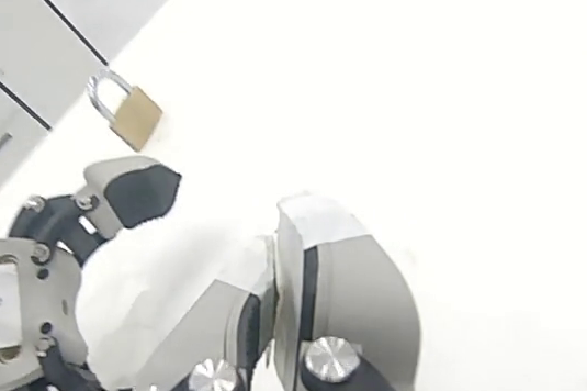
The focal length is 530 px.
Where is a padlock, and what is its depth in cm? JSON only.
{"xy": [136, 115], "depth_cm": 44.0}
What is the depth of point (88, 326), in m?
0.336
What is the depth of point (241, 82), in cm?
40.2
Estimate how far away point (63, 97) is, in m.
2.063
